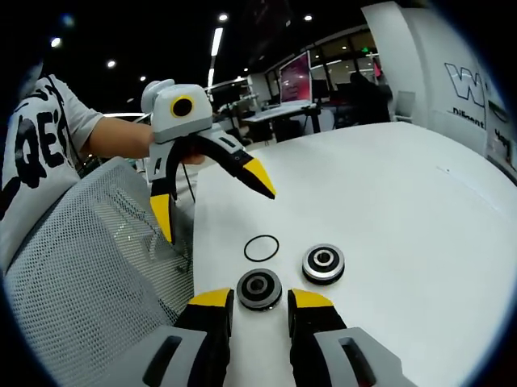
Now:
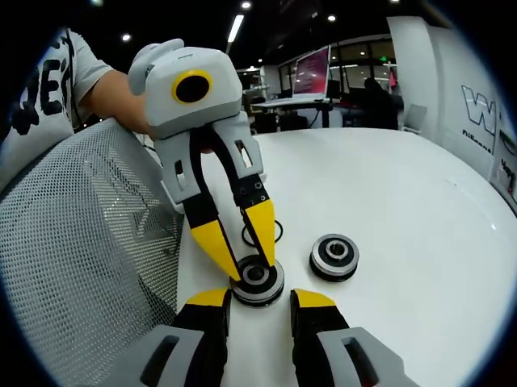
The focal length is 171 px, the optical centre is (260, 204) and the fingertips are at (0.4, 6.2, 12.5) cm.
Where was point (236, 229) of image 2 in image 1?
[239, 247]
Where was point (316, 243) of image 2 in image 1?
[305, 255]
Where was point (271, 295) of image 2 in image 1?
[270, 301]
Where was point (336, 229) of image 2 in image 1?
[325, 237]
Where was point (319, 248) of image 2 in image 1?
[308, 258]
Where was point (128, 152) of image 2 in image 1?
[135, 187]
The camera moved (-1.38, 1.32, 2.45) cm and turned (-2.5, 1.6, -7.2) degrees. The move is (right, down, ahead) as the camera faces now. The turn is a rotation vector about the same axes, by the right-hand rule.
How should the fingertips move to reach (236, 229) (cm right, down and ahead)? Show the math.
In image 1: (239, 247)
Lens distortion: small
Without the rotation = (239, 247) rotated by (2.5, -1.6, 7.2) degrees = (230, 236)
Disparity in y = 236 − 229 = 7 px, too small to triangulate
Depth by eye ≈ 19.0 cm
Right of the camera = (x − centre x) × depth ÷ focal length = (236 − 260) × 19.0 ÷ 171 = -2.7 cm
Down from the camera = (y − centre y) × depth ÷ focal length = (229 − 204) × 19.0 ÷ 171 = 2.8 cm
From the fingertips = (right, down, depth) − fingertips = (-2.7, 2.8, 19.0) − (0.4, 6.2, 12.5) = (-3.1, -3.4, 6.5) cm
Between the fingers? no
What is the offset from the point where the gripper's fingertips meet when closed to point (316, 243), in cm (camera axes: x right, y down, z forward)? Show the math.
In image 1: (305, 255)
Lens distortion: small
Without the rotation = (305, 255) rotated by (2.5, -1.6, 7.2) degrees = (293, 252)
Disparity in x = 293 − 316 = -23 px
Pixels from centre = 293 − 260 = 33 px
Depth = (focal length × move right − pixels from centre × move ahead) ÷ disparity = (171 × (-1.38) − 33 × 2.45) ÷ (-23) = (-235.98 − 80.85) ÷ (-23) = -316.83 ÷ (-23) = 13.8 cm
Right of the camera ≈ 4.7 cm
Down from the camera ≈ 3.4 cm
From the fingertips = (right, down, depth) − fingertips = (4.7, 3.4, 13.8) − (0.4, 6.2, 12.5) = (4.3, -2.8, 1.3) cm
Between the fingers? no
